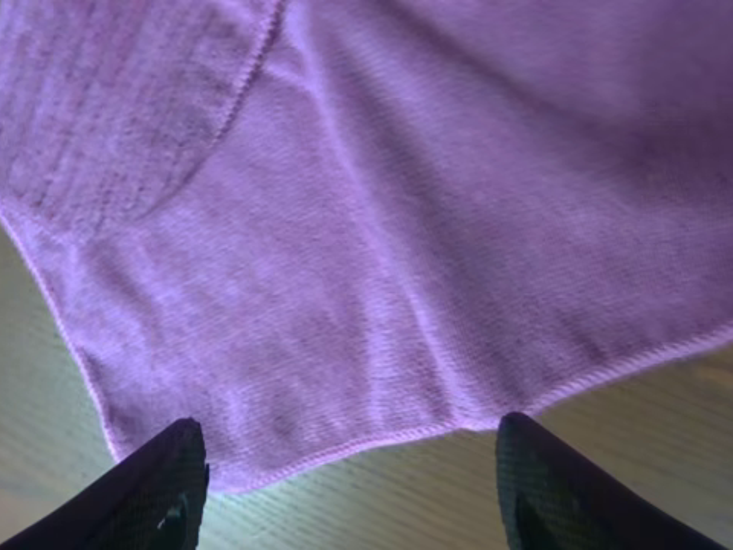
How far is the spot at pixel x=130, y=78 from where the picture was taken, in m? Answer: It's 0.178 metres away.
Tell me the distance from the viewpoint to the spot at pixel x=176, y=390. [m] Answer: Maybe 0.205 metres.
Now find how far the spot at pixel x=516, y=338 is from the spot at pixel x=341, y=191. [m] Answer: roughly 0.079 metres
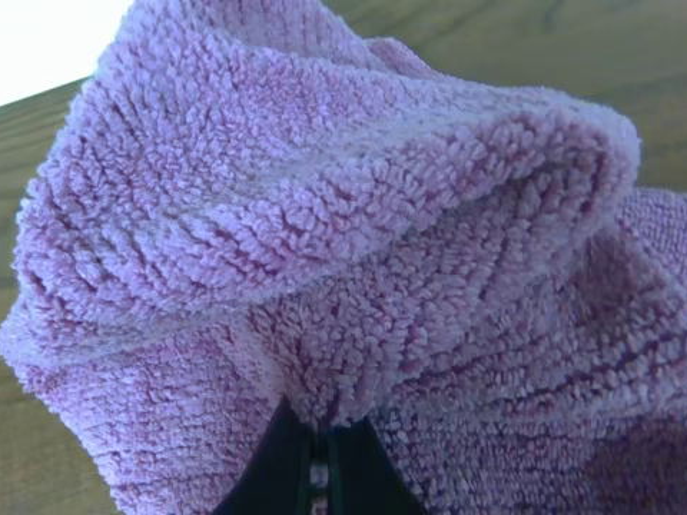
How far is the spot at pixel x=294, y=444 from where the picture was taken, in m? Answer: It's 0.072 metres away.
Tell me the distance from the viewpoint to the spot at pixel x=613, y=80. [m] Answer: Maybe 0.192 metres.
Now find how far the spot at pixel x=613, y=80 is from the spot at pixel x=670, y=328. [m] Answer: roughly 0.137 metres
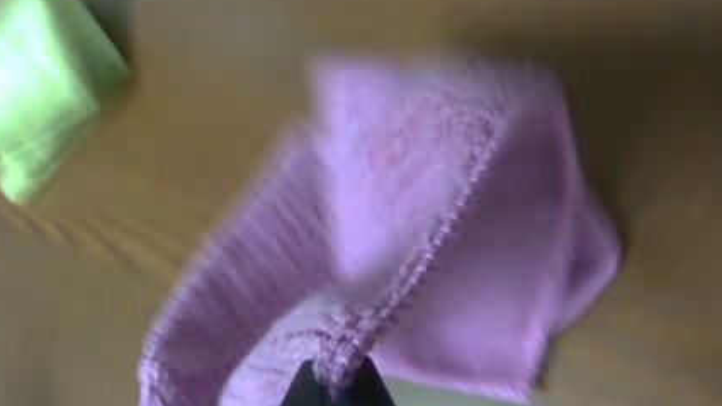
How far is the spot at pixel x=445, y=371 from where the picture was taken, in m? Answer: It's 0.245 metres away.
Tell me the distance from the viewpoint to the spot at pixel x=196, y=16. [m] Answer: Maybe 0.407 metres.
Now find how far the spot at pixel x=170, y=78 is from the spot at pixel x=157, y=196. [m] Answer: roughly 0.091 metres
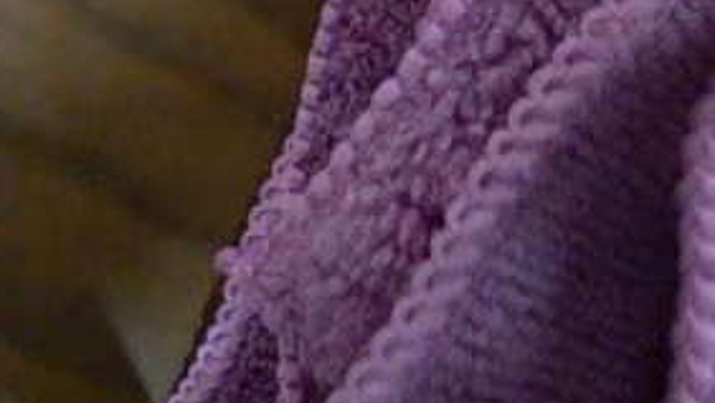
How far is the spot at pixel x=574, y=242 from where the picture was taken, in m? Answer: It's 0.070 metres away.
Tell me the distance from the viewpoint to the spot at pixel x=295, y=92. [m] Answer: Maybe 0.095 metres.
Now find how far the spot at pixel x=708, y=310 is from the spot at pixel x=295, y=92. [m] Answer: roughly 0.051 metres
